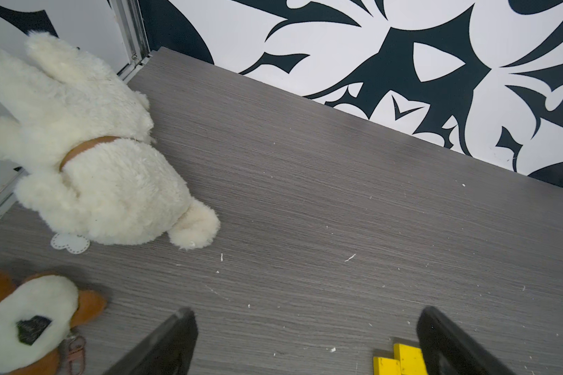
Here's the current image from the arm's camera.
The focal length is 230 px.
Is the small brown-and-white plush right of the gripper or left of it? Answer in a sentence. To line up with the small brown-and-white plush, the gripper must shift left.
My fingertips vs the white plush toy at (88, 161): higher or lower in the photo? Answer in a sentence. In the photo, the fingertips appear lower than the white plush toy at (88, 161).
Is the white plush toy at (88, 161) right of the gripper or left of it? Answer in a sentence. To line up with the white plush toy, the gripper must shift left.
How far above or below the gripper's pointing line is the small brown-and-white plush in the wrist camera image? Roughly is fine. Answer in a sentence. In the eye-in-hand camera, the up/down gap between the gripper's aim and the small brown-and-white plush is 101 mm down.
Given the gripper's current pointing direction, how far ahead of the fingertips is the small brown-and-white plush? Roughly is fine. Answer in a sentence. Depth-wise, along the approach, the small brown-and-white plush lies in front of the fingers by 67 mm.
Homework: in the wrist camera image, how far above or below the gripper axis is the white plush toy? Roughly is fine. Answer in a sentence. The up/down offset of the white plush toy from the tool axis, in the gripper frame, is 9 mm up.
